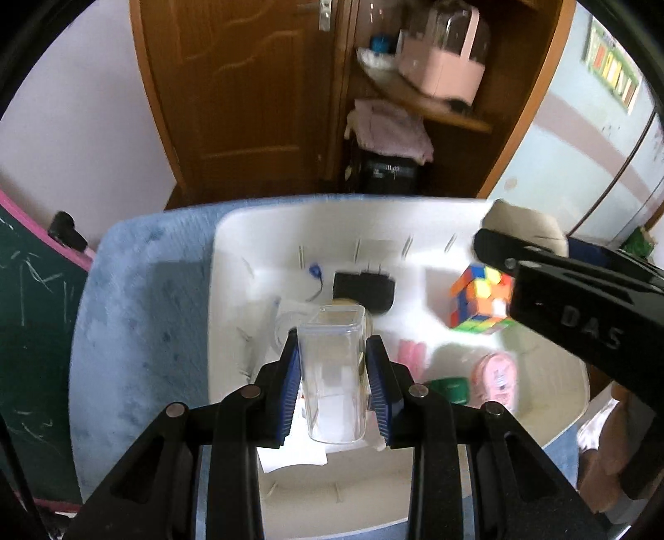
The image puts the surface at column 364, row 298 at a depth of 23.1cm.
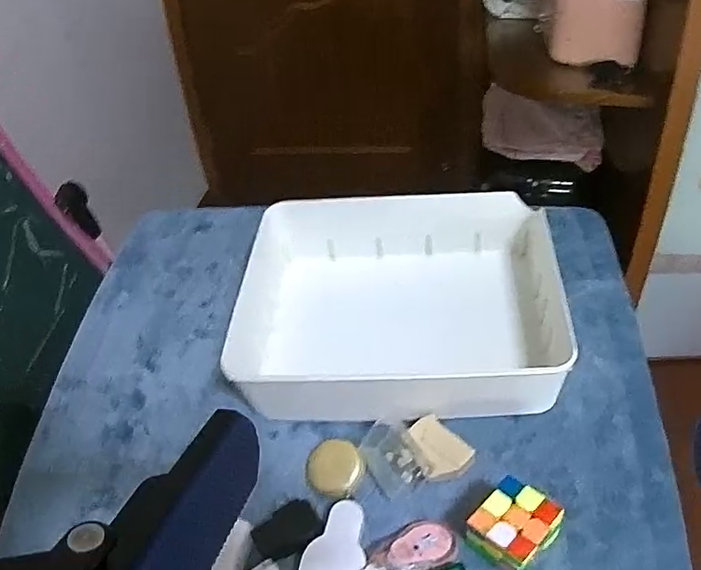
The image puts the surface at column 449, row 400 at a depth of 48.3cm.
